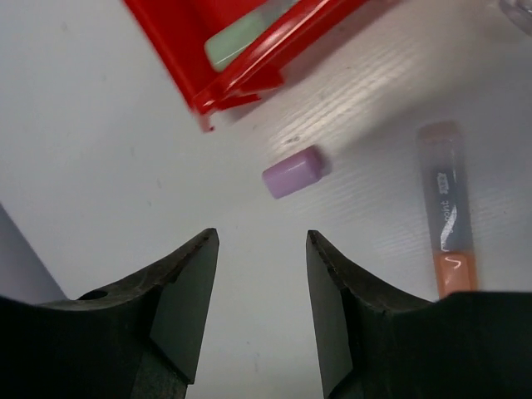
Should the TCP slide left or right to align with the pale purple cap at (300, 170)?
right
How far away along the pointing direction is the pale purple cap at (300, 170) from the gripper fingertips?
7.5 centimeters
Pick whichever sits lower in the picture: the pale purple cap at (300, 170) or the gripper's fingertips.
the gripper's fingertips
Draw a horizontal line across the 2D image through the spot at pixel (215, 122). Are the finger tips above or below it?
below
